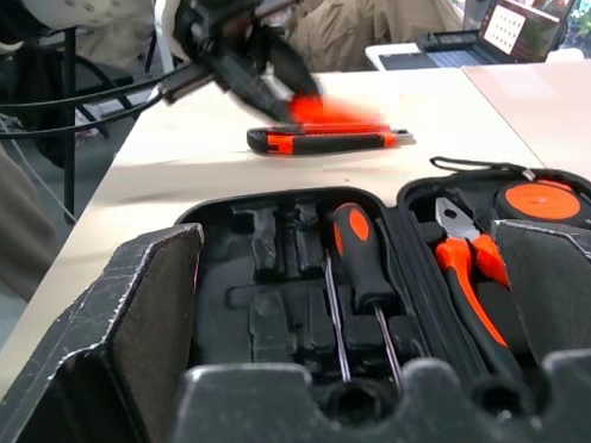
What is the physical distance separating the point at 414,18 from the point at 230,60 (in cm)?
104.2

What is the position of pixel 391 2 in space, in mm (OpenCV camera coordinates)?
(250, -566, 1197)

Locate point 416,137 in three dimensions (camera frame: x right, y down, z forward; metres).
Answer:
(0.124, -0.086, 0.471)

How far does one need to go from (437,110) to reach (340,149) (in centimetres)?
15.6

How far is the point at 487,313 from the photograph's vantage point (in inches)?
9.37

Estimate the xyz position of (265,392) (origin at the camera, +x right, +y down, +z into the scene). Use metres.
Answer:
(-0.003, 0.017, 0.047)

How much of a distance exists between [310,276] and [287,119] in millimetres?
113

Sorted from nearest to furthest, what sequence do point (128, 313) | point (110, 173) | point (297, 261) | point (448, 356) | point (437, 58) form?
point (128, 313), point (448, 356), point (297, 261), point (110, 173), point (437, 58)

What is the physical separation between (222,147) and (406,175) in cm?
19.1

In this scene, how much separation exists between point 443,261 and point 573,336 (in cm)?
20.4

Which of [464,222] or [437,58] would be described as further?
[437,58]

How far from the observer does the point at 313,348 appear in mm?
233

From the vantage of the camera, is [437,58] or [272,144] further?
[437,58]

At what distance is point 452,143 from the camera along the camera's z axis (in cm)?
45.9

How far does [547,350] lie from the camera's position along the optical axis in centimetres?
7.9

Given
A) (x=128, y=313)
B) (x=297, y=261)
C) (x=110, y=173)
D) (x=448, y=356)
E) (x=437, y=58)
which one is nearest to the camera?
(x=128, y=313)

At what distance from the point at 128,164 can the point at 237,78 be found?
205mm

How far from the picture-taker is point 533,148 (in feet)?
1.438

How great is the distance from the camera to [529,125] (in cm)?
47.5

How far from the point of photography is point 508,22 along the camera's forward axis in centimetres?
91.7

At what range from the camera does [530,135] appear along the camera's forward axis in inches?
18.08

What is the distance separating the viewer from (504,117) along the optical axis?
1.610ft

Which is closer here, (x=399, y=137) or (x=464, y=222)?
(x=464, y=222)
